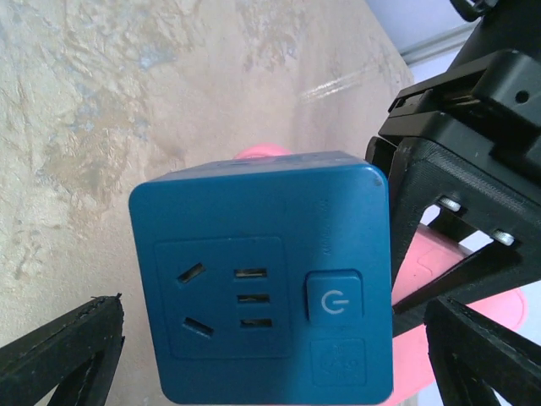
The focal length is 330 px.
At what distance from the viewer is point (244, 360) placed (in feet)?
0.263

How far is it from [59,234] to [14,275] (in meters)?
0.027

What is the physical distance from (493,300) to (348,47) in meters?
0.417

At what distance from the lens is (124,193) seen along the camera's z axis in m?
0.202

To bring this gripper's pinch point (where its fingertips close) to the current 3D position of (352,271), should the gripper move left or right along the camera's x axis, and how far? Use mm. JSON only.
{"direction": "right", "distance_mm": 17}

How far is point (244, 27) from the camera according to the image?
302 mm

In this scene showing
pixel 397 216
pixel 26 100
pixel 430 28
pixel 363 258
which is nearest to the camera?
pixel 363 258

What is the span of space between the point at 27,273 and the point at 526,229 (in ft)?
0.691

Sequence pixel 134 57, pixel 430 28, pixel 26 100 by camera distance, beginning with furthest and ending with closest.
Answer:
pixel 430 28
pixel 134 57
pixel 26 100

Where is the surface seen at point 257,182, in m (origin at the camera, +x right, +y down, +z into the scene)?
(-0.003, -0.004, 0.072)

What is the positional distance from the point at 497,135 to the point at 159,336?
0.374 ft

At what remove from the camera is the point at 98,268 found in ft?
0.612

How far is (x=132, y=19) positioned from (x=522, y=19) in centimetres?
21.6

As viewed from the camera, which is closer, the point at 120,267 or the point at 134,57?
the point at 120,267

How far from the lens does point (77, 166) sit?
18.4 cm

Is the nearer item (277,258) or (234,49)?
(277,258)

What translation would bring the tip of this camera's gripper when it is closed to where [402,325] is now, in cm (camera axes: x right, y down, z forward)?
(5.2, 1.6, 3.6)

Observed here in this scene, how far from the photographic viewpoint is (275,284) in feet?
0.248

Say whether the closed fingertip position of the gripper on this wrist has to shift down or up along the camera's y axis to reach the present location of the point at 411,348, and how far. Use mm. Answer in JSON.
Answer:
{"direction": "down", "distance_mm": 28}

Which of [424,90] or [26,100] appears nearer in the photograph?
[424,90]

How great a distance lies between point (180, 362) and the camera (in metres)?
0.082

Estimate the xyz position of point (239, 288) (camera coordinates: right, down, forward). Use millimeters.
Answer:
(-7, 20, 77)

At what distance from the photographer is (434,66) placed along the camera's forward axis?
25.57 inches

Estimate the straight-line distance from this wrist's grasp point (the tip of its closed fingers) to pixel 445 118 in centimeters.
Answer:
7.8

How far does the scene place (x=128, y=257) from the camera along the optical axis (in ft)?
0.656

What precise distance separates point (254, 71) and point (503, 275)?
0.259 m

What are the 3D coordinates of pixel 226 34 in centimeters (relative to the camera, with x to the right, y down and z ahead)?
(-3.8, -14.4, 28.3)
